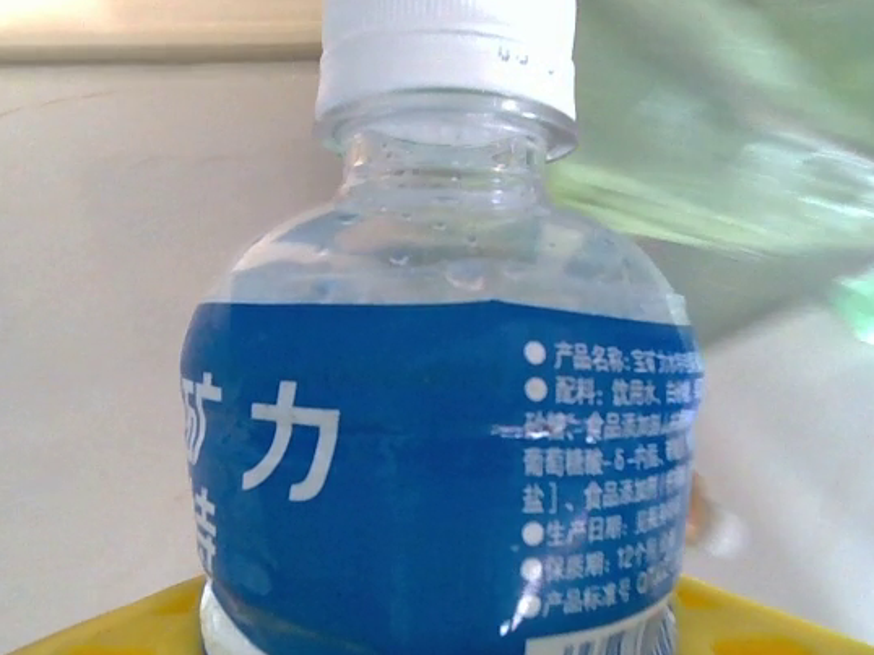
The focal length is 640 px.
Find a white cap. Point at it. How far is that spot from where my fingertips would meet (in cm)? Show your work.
Where the fingertips would meet: at (437, 609), depth ≈ 9.4 cm
White cap: at (496, 38), depth ≈ 6.4 cm
Forward = object depth - fingertip depth = 6.4 - 9.4 = -3.0 cm
Right of the fingertips ≈ 0.5 cm
Down from the fingertips ≈ -6.8 cm
Distance = √(forward² + right² + down²) = √((-3.0)² + 0.5² + (-6.8)²) = 7.4 cm
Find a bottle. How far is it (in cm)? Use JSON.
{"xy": [442, 376], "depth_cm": 5.2}
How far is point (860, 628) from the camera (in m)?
0.43
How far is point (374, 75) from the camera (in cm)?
6.6
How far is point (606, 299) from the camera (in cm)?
6.2
